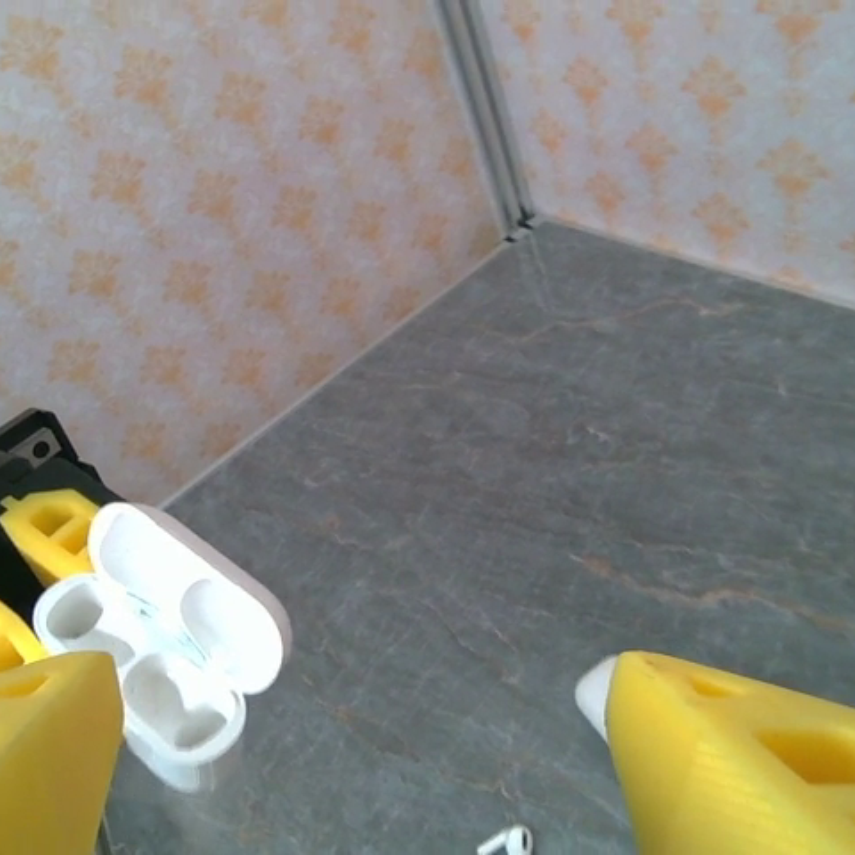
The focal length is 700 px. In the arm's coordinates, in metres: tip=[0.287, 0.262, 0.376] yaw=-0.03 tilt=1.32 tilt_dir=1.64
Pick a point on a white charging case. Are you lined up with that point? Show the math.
White charging case: pixel (195, 633)
Spot straight below the gripper: below the image
Gap right in the image ≈ -0.056 m
Gap up in the image ≈ 0.041 m
Image right, in the arm's axes = (cos(yaw), sin(yaw)) = (cos(-0.03), sin(-0.03)) = (1.000, -0.030)
Image up, in the arm's axes = (-sin(yaw), cos(yaw)) = (0.030, 1.000)
Move = gap right × image right + gap up × image up = -0.056 × (1.000, -0.030) + 0.041 × (0.030, 1.000) = (-0.055, 0.043) m
Goal = tip + move = (0.287, 0.262) + (-0.055, 0.043) = (0.232, 0.305) m
Distance to move = √((-0.055)² + 0.043²) = 0.070 m
Lined up (within 0.02 m)? 0.070 ≥ 0.02, so no
